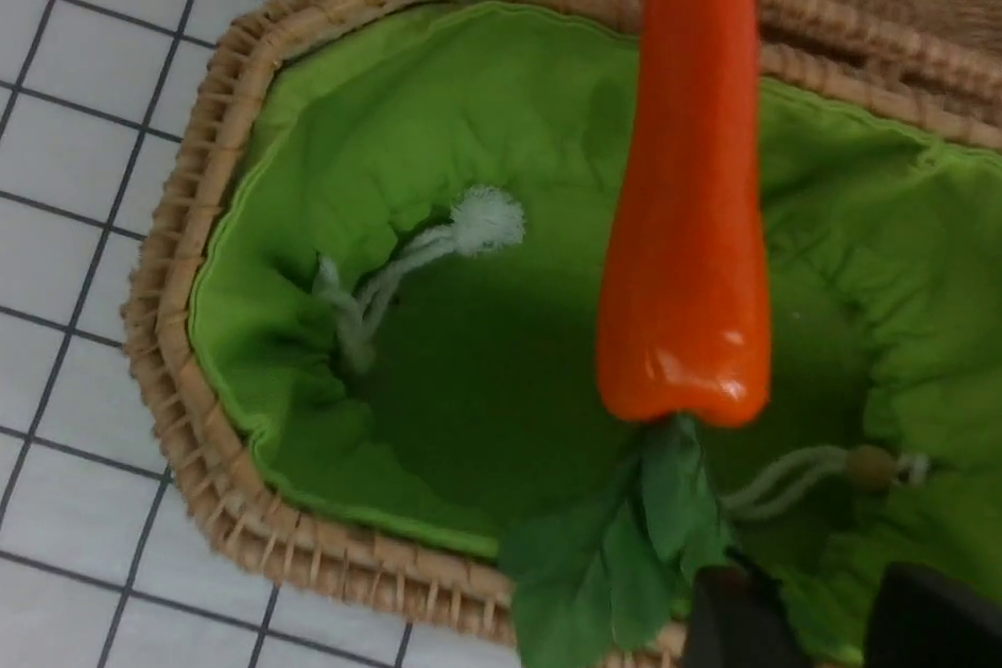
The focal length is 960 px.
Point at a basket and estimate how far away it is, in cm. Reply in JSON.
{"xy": [321, 555], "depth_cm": 22.4}
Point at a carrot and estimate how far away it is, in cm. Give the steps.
Position in the image: (684, 314)
Endpoints: (616, 213), (759, 213)
Size in pixels = 759 - 616 = 143 px
Actual size: about 2.8 cm
Depth = focal length * actual size / size in pixels = 960 * 2.8 / 143 = 18.8 cm
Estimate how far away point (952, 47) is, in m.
0.282
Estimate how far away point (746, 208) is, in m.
0.189
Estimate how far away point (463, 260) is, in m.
0.351
